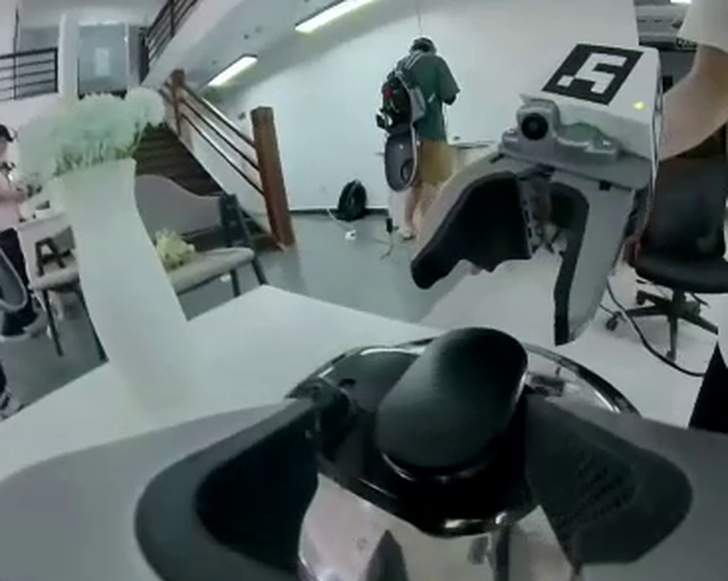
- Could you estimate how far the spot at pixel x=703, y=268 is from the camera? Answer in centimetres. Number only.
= 84.4
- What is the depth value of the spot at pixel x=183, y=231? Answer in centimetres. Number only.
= 108.1
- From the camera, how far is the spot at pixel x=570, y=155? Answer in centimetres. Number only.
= 13.9
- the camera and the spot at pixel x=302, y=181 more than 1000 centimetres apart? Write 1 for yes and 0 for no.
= 0
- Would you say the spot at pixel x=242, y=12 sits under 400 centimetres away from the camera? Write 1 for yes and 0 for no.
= 1
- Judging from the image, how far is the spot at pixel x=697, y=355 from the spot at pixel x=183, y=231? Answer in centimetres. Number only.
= 232.5
